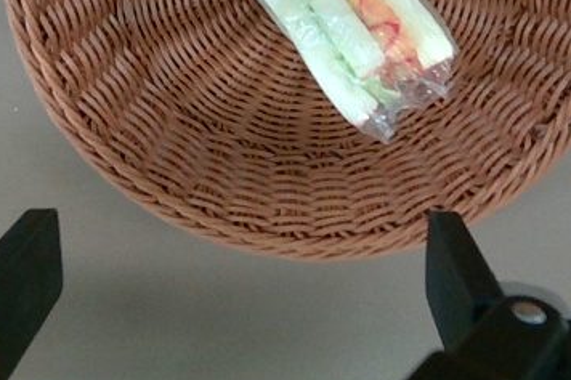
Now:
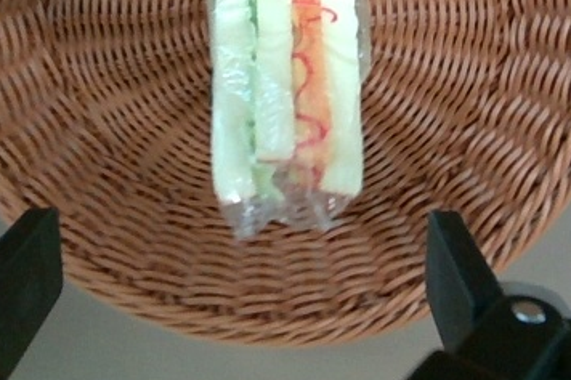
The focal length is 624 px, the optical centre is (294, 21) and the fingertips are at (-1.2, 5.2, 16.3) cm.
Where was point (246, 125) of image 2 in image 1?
[337, 61]
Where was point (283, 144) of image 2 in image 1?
[371, 55]
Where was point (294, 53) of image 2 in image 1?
out of view
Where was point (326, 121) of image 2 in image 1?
[392, 17]
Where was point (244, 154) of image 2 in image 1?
[349, 81]
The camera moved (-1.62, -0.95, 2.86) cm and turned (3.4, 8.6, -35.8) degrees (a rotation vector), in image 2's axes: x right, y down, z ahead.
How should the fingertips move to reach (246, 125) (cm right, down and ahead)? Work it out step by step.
Match in image 1: (337, 61)
Lens distortion: small
Without the rotation = (337, 61) rotated by (-3.4, -8.6, 35.8) degrees = (206, 86)
Disparity in x = 206 − 246 = -40 px
Pixels from centre = 206 − 294 = -88 px
Depth = (focal length × move right − pixels from centre × move ahead) ÷ disparity = (624 × (-1.62) − (-88) × 2.86) ÷ (-40) = (-1010.88 − (-251.68)) ÷ (-40) = -759.2 ÷ (-40) = 19.0 cm
Right of the camera = (x − centre x) × depth ÷ focal length = (246 − 294) × 19.0 ÷ 624 = -1.5 cm
Down from the camera = (y − centre y) × depth ÷ focal length = (125 − 21) × 19.0 ÷ 624 = 3.2 cm
From the fingertips = (right, down, depth) − fingertips = (-1.5, 3.2, 19.0) − (-1.2, 5.2, 16.3) = (-0.3, -2.0, 2.7) cm
Between the fingers? no
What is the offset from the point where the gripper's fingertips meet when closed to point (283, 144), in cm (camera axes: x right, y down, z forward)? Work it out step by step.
Match in image 1: (371, 55)
Lens distortion: small
Without the rotation = (371, 55) rotated by (-3.4, -8.6, 35.8) degrees = (237, 100)
Disparity in x = 237 − 283 = -46 px
Pixels from centre = 237 − 294 = -57 px
Depth = (focal length × move right − pixels from centre × move ahead) ÷ disparity = (624 × (-1.62) − (-57) × 2.86) ÷ (-46) = (-1010.88 − (-163.02)) ÷ (-46) = -847.86 ÷ (-46) = 18.4 cm
Right of the camera = (x − centre x) × depth ÷ focal length = (283 − 294) × 18.4 ÷ 624 = -0.3 cm
Down from the camera = (y − centre y) × depth ÷ focal length = (144 − 21) × 18.4 ÷ 624 = 3.6 cm
From the fingertips = (right, down, depth) − fingertips = (-0.3, 3.6, 18.4) − (-1.2, 5.2, 16.3) = (0.9, -1.6, 2.1) cm
Between the fingers? no
